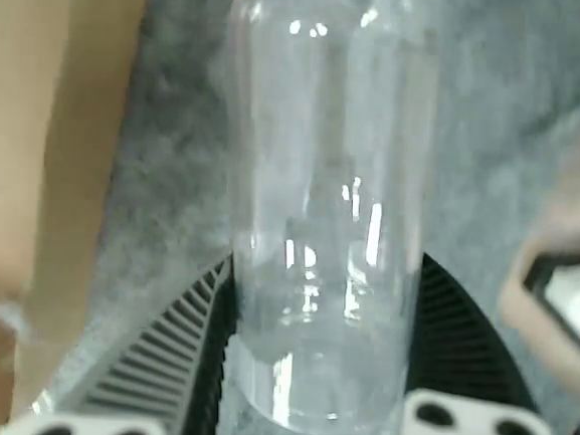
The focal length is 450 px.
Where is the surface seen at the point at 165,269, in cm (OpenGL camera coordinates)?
(-4.6, -1.9, -16.7)

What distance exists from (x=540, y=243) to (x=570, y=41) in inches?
2.54

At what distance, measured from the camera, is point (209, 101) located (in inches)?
5.75

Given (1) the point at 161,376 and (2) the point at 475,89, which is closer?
(1) the point at 161,376

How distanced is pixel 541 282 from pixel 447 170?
0.06 meters

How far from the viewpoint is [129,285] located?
17.1cm

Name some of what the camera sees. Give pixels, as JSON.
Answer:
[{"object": "capless bottle", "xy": [328, 176]}]

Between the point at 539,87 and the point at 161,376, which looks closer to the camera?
the point at 161,376

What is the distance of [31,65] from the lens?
5.80 inches

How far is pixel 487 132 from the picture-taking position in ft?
0.47

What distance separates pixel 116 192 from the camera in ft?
0.52

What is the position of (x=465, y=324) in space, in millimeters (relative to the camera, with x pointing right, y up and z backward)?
(41, -25, -105)

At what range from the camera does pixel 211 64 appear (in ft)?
0.47

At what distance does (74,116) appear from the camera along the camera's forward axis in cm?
12.0

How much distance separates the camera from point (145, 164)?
0.506ft

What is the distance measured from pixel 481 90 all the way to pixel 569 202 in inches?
1.90

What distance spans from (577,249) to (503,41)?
7.5cm
